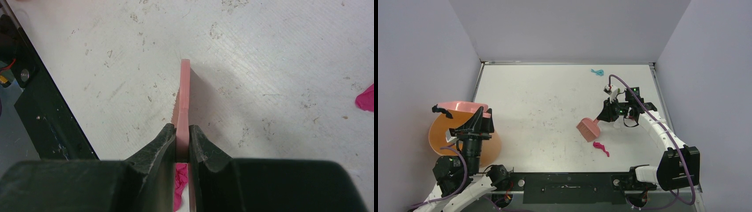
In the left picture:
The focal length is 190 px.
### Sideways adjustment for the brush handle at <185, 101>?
0.003 metres to the right

